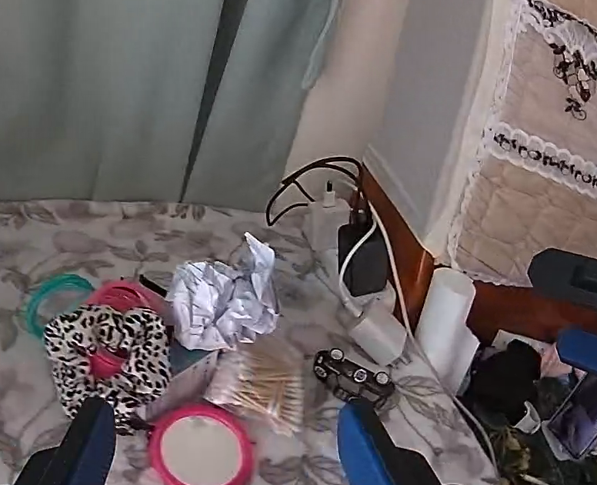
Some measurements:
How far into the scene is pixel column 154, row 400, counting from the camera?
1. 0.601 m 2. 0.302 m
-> 2
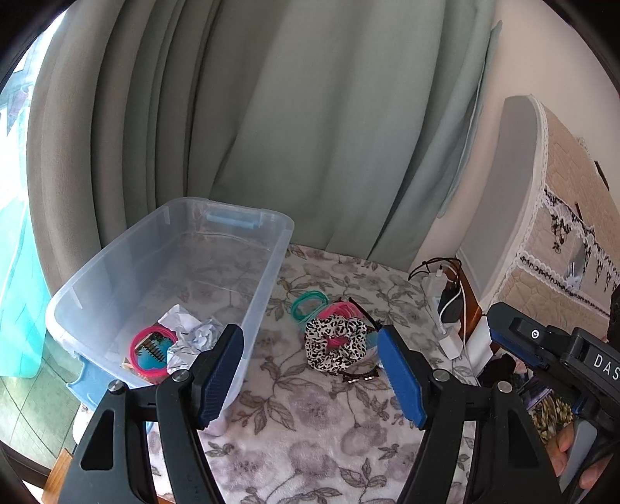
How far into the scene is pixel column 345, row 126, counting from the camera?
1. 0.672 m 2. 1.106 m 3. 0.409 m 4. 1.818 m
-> 3
